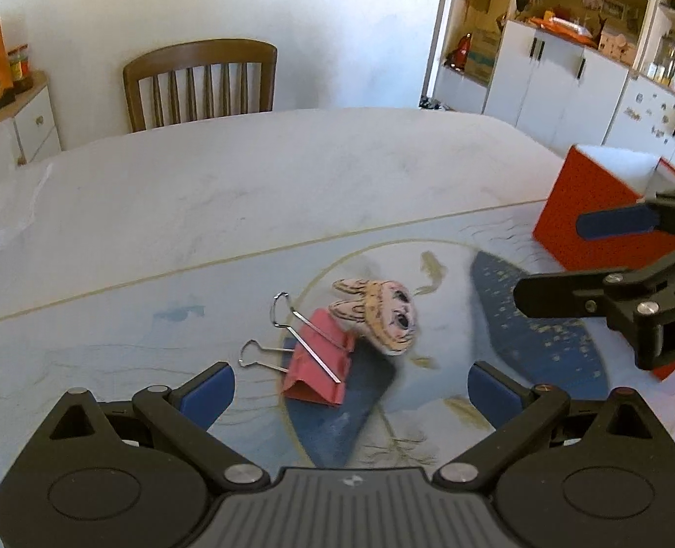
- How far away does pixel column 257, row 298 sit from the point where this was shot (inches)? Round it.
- 10 in
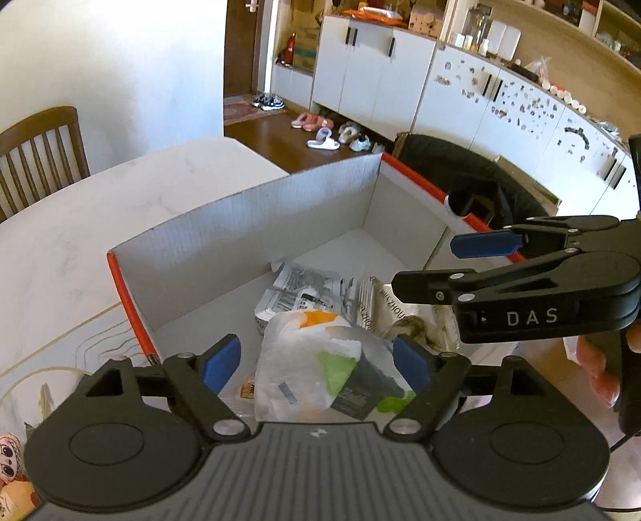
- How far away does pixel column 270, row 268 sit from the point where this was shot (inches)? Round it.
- 12 in
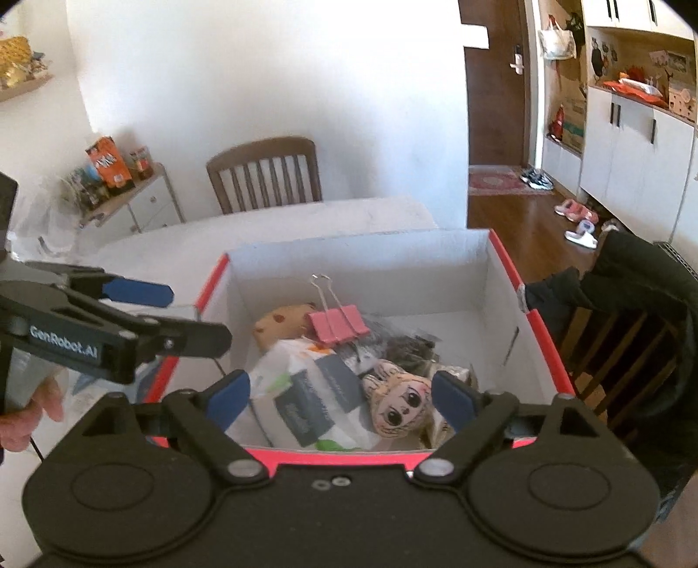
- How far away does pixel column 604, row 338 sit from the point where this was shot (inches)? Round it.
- 19 in
